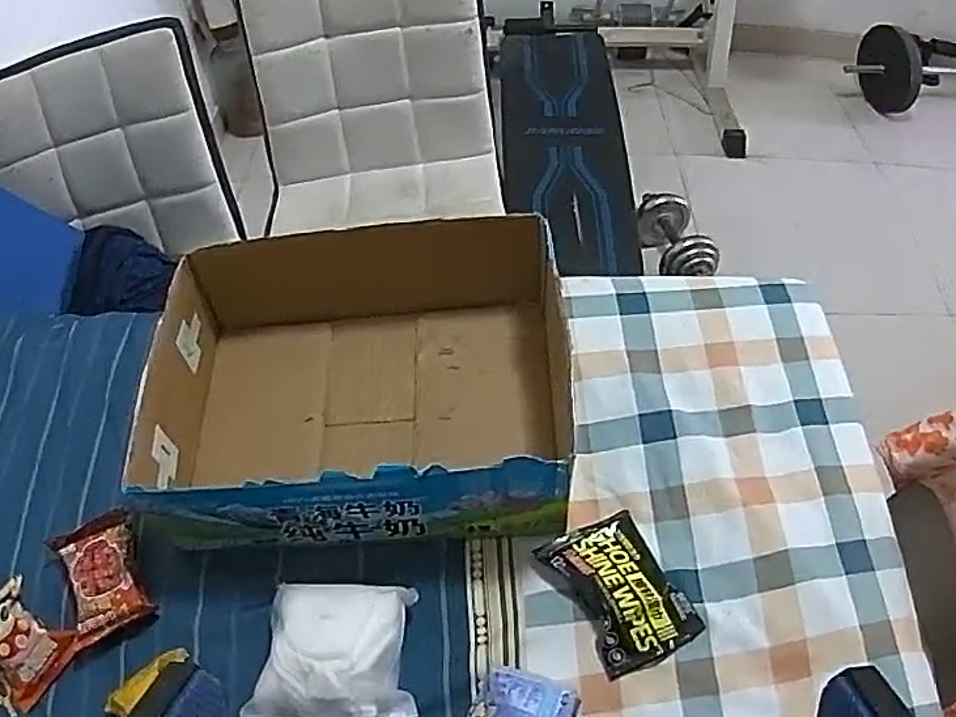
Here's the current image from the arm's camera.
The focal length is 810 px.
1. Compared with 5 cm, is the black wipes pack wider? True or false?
True
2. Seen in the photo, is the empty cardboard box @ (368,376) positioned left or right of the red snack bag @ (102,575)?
Right
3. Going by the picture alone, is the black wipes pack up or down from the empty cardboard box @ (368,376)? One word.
Down
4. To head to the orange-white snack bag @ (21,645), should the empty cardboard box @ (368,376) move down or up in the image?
Down
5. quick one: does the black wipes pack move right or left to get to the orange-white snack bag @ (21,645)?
Left
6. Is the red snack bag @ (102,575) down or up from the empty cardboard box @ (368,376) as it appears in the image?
Down
